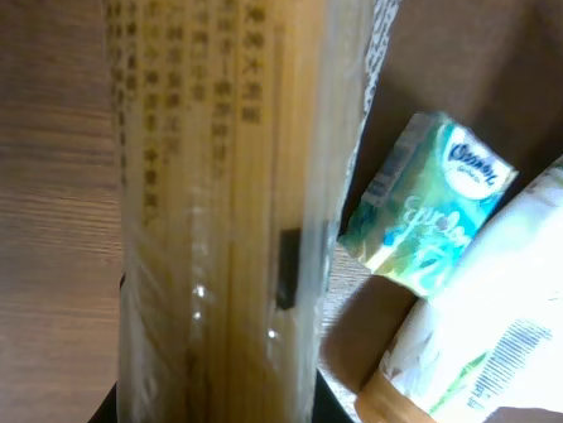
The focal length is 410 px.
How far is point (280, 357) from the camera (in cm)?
7.0
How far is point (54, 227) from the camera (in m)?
0.177
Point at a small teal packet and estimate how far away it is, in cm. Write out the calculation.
Location: (439, 184)
Edges: (379, 274), (472, 134)
Apparent size = √((472 − 379)² + (274 − 134)²) = 168 px
Real size ≈ 7.5 cm
Depth = focal length × real size / apparent size = 410 × 7.5 / 168 = 18.3 cm
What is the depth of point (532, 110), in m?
0.215
